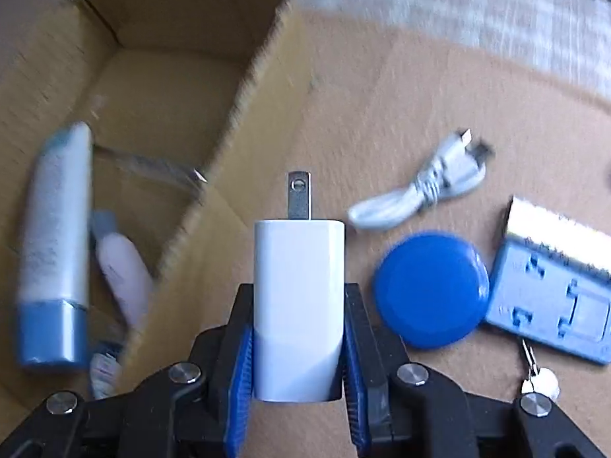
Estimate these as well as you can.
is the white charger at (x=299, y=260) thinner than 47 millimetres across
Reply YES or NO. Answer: YES
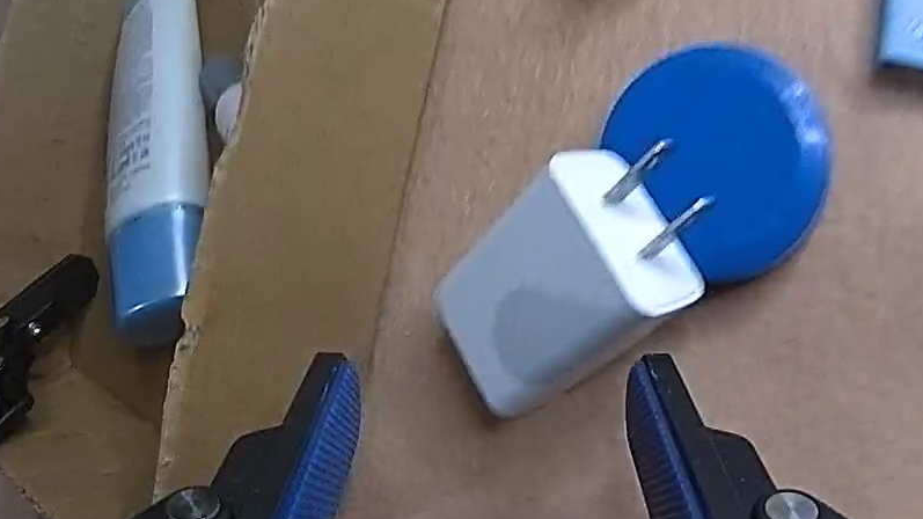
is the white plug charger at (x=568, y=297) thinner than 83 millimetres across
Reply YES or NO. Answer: YES
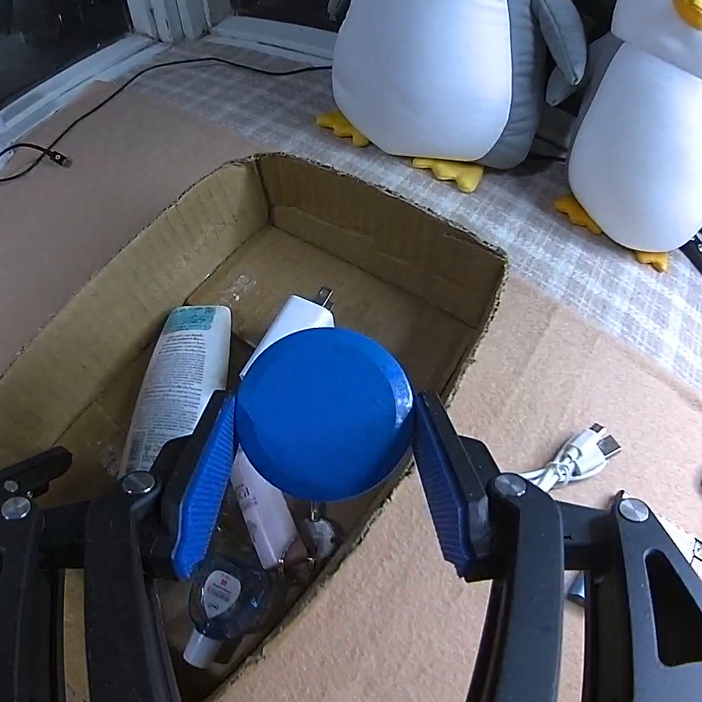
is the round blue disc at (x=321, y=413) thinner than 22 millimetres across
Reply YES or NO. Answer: NO
